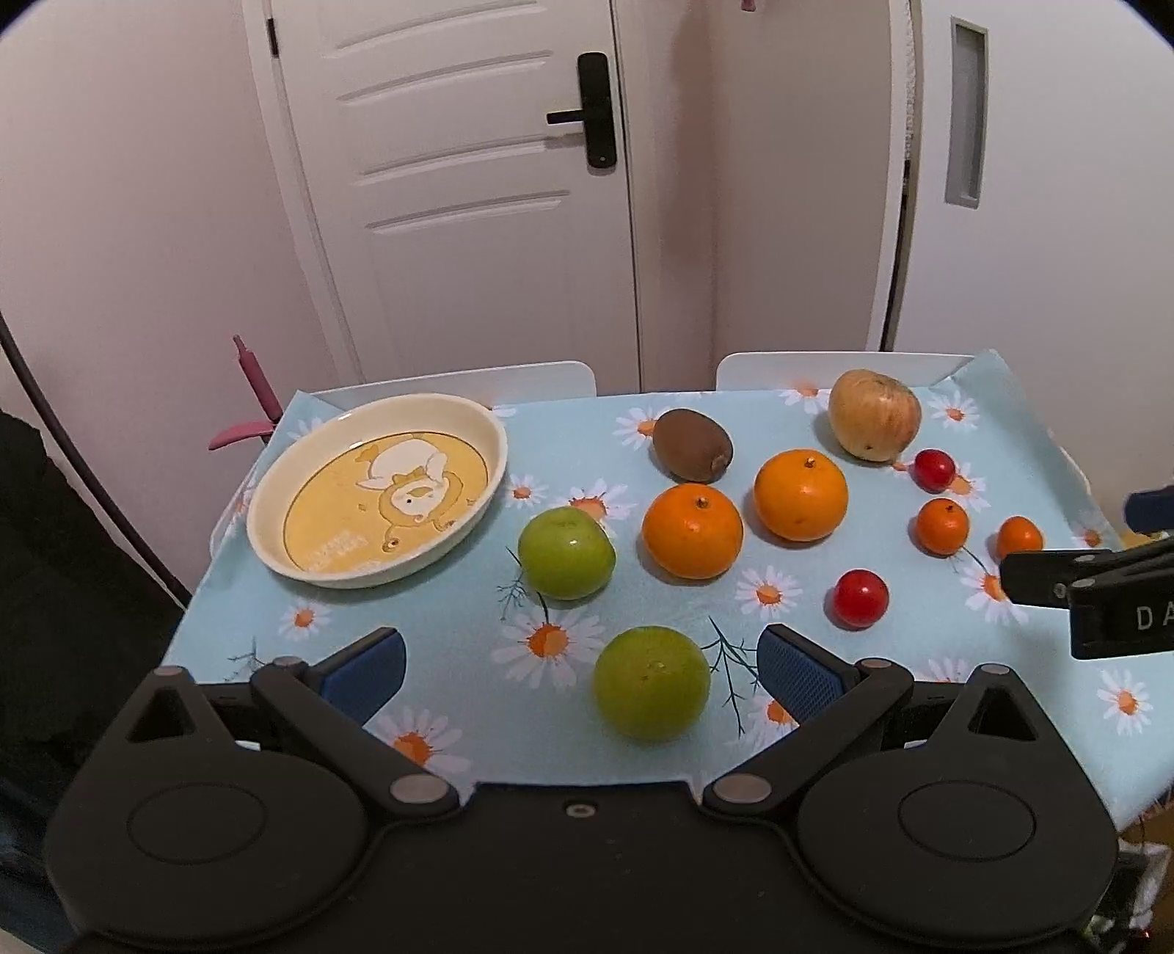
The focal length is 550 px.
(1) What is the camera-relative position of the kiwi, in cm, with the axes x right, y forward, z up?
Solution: [7.6, 35.9, 3.9]
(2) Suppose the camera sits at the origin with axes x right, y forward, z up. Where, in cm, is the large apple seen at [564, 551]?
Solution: [-0.9, 28.4, -2.3]
